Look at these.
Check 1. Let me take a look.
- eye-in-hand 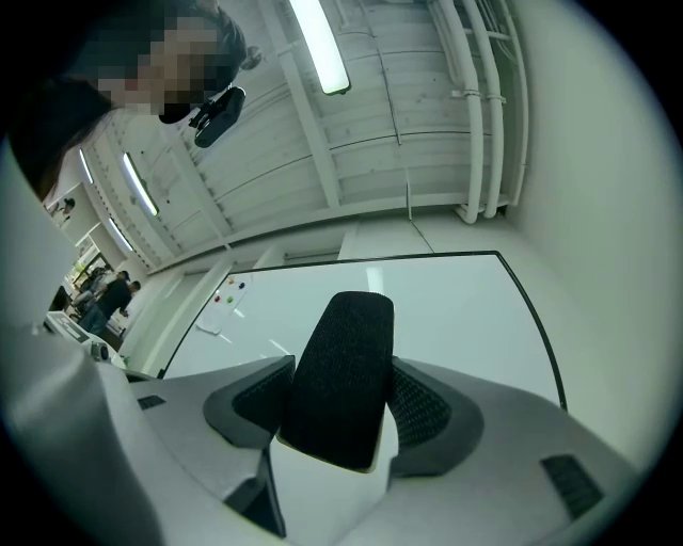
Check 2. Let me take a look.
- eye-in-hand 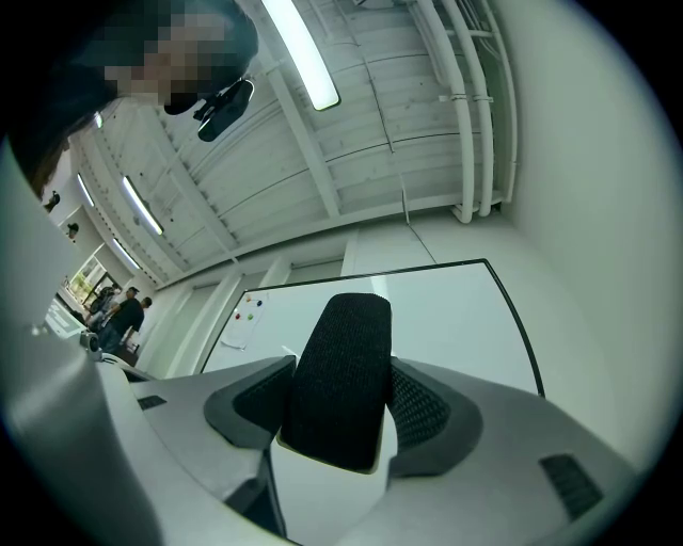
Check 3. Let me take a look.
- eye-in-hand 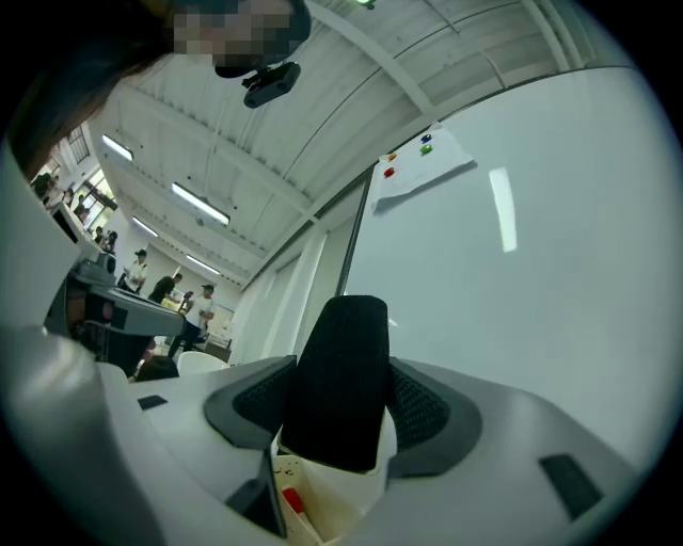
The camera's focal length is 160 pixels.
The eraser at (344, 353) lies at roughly 9.3 centimeters from the camera.
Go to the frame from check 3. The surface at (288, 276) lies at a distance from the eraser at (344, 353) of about 272.0 centimeters.
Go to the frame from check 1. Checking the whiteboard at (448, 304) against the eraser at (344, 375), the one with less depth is the eraser.
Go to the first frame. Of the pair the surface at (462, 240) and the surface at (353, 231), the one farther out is the surface at (353, 231).
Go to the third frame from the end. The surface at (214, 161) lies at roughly 136.6 centimeters from the camera.
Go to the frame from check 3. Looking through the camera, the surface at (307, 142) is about 138.5 centimeters away.
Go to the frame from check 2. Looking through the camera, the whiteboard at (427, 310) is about 45.4 centimeters away.
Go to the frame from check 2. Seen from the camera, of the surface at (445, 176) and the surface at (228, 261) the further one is the surface at (228, 261).
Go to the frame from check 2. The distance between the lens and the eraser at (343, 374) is 8.8 centimeters.
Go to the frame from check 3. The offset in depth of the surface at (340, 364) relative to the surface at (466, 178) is -7.4 centimeters.
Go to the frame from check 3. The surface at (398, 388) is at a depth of 8.1 centimeters.
